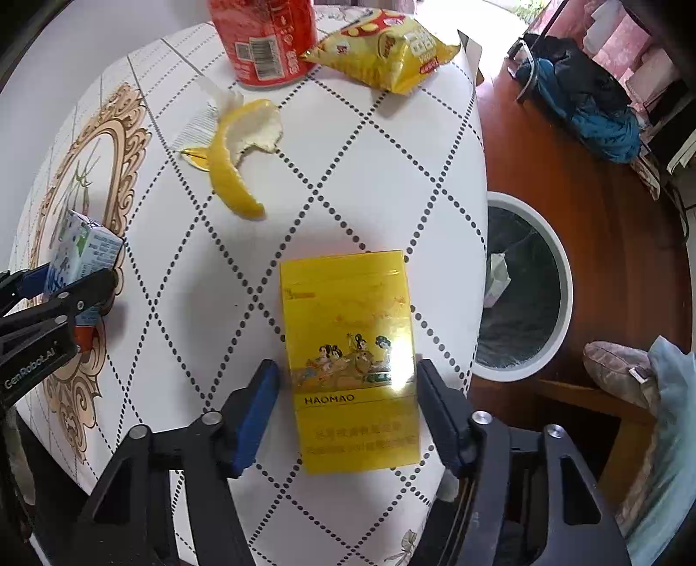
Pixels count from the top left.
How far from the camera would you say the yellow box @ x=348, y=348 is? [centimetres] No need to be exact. Roughly 11 cm.
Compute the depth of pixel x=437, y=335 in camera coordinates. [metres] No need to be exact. Pixel x=437, y=335 sits about 0.13 m away.
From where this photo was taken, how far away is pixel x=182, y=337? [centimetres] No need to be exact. It's roughly 13 cm from the lens.
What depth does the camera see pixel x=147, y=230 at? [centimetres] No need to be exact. The depth is 14 cm.
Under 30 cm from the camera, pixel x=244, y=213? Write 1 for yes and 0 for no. 1
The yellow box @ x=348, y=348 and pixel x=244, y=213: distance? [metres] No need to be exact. 0.08 m or so.
